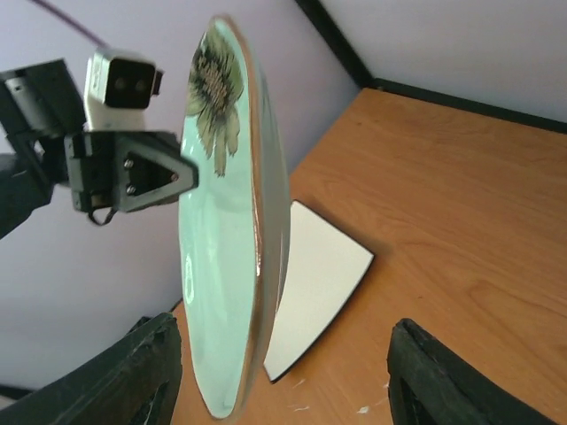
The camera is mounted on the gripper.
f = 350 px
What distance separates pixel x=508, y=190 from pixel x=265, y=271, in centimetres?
38.8 cm
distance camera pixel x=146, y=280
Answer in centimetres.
77.0 cm
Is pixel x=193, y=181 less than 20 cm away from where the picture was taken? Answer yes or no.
No
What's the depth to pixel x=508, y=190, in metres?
0.394 m
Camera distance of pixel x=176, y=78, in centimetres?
61.1 cm
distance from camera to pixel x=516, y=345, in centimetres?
31.6 cm
